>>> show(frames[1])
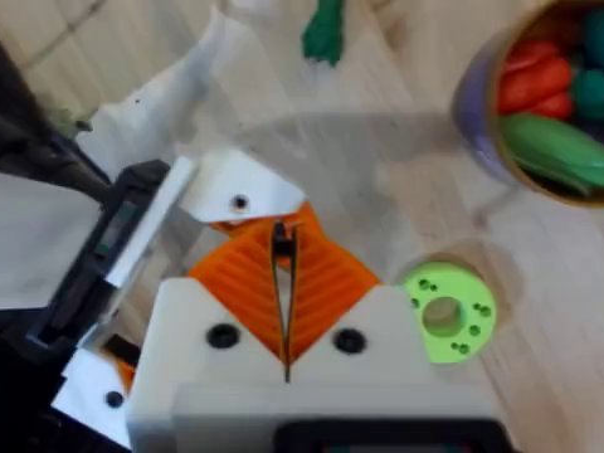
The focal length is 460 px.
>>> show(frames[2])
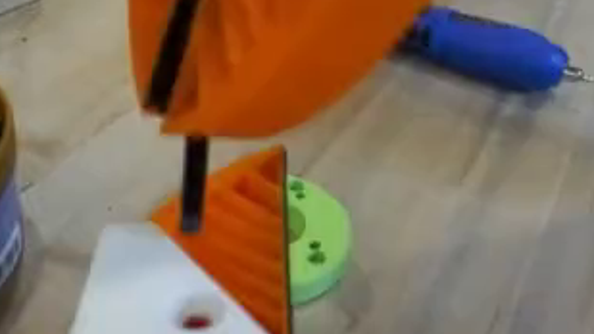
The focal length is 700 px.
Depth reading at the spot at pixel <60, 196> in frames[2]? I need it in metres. 0.42
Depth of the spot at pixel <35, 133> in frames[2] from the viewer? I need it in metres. 0.46
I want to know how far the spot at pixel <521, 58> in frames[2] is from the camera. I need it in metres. 0.53
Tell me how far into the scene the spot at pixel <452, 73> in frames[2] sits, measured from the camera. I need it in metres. 0.57
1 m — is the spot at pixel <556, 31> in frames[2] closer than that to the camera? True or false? true
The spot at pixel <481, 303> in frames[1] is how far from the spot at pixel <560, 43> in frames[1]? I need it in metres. 0.21
